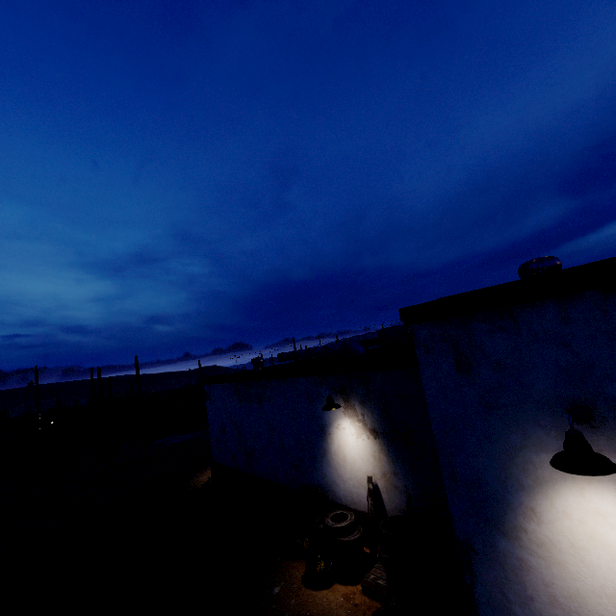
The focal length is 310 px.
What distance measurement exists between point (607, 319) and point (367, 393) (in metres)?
4.70

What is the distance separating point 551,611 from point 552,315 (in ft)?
10.5

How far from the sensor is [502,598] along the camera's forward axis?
144 inches

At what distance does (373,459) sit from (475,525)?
3.19 metres

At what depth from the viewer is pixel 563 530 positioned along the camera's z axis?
322cm

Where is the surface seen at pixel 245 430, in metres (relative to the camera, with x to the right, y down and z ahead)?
(-2.19, 4.34, 10.88)

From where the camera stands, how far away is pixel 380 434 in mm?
6754

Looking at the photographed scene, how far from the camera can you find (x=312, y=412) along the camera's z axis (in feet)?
27.4

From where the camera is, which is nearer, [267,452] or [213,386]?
[267,452]

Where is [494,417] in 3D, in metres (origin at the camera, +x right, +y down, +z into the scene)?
(2.22, 1.30, 3.67)

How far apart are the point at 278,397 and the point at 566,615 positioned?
7.19 meters

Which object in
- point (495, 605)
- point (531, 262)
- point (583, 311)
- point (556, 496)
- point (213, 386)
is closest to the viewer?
point (583, 311)

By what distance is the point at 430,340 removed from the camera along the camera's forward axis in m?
4.21

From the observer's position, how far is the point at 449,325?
4027mm

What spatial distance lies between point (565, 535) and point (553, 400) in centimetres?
140

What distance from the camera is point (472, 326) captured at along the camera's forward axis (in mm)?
3822

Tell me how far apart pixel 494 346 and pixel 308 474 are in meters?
6.77

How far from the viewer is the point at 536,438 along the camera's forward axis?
3371 millimetres

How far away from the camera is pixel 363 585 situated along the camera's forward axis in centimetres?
589

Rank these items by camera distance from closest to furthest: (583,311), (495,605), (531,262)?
(583,311)
(495,605)
(531,262)

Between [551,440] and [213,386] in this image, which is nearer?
[551,440]

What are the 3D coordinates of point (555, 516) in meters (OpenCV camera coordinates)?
(2.63, 2.21, 3.27)

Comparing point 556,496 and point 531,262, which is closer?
point 556,496
